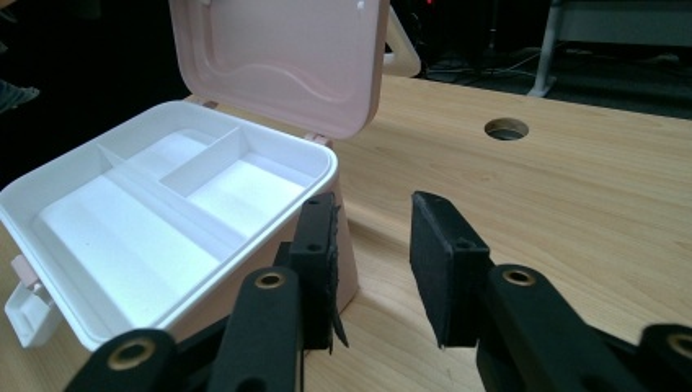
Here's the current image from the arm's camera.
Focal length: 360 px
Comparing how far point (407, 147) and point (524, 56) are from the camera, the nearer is point (407, 147).
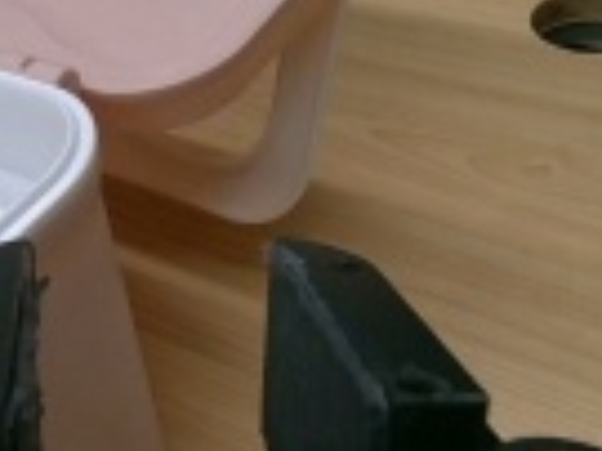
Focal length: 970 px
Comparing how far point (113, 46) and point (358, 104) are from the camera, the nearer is point (113, 46).
